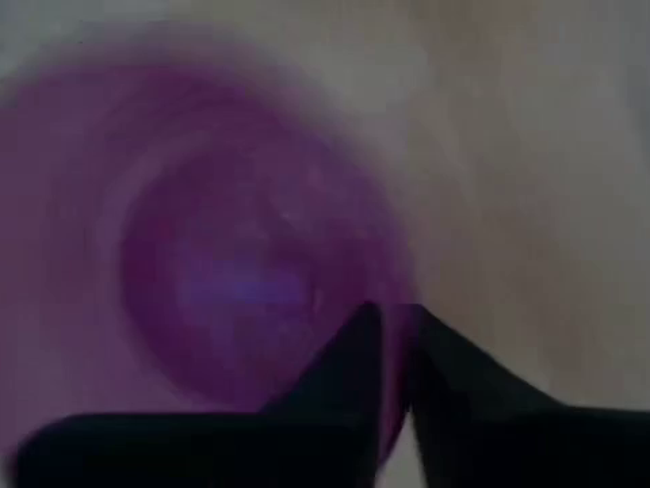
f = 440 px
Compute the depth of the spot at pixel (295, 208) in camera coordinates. 14.0 centimeters
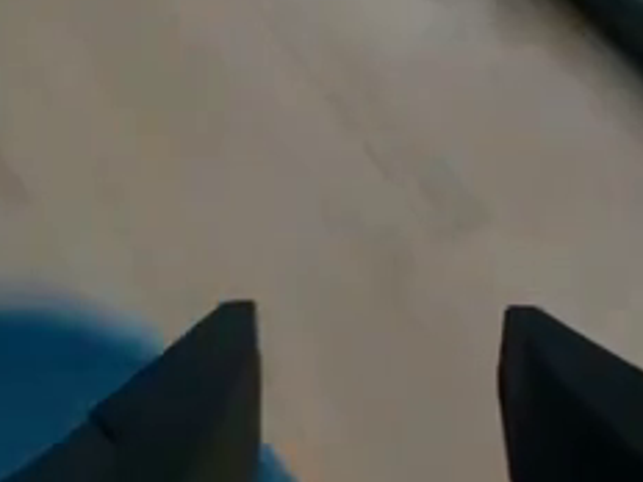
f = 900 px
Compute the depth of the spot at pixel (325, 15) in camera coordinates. 35.0 centimeters
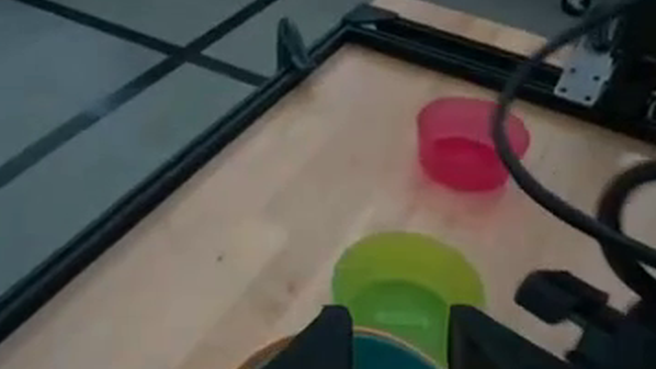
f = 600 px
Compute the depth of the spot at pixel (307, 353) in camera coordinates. 8.2 centimeters
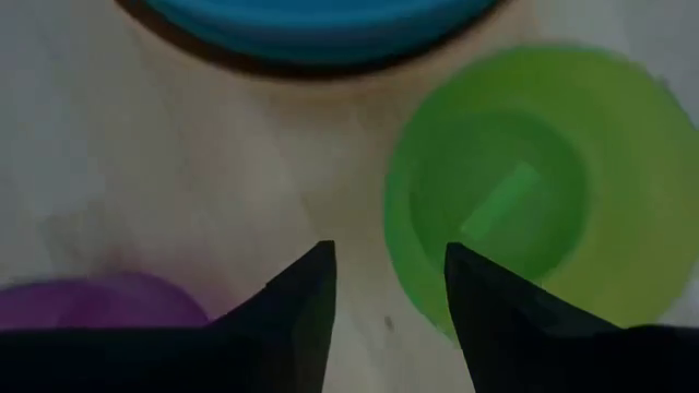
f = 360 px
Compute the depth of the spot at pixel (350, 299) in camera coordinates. 18.5 centimeters
